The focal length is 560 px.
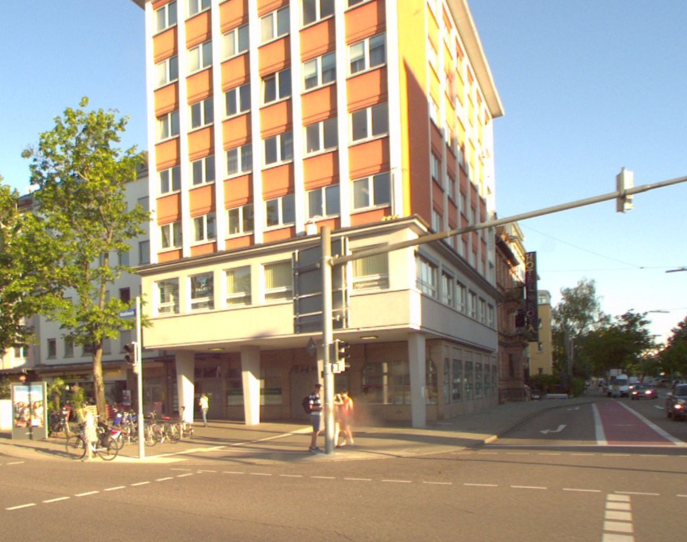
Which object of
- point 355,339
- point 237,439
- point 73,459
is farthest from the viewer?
point 355,339

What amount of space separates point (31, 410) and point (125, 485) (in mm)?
14078

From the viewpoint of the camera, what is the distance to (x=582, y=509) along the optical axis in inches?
299

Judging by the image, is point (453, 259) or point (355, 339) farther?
point (453, 259)

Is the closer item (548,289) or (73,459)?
(73,459)

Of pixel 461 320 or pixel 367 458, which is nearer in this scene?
pixel 367 458

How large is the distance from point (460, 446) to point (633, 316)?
216 feet

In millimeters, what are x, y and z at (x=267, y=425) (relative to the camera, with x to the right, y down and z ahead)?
(-3679, 7264, 26522)

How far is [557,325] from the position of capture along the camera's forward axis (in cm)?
8183

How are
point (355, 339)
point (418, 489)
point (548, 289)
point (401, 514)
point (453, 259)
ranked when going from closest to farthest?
point (401, 514), point (418, 489), point (355, 339), point (453, 259), point (548, 289)

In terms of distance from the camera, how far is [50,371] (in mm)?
38702

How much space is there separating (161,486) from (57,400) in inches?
1142

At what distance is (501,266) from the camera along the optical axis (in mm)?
50994

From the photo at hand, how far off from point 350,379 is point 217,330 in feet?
26.8

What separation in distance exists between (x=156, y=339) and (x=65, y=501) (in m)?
20.4

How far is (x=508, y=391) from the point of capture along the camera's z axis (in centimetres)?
5028

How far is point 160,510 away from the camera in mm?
6985

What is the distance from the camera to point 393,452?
15634 millimetres

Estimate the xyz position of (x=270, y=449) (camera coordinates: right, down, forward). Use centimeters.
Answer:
(-217, 523, 1635)

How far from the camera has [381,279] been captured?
24.0 metres

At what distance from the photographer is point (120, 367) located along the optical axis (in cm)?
3611

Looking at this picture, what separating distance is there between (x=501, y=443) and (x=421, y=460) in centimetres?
632

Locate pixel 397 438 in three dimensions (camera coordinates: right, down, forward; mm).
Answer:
(1765, 5605, 19402)
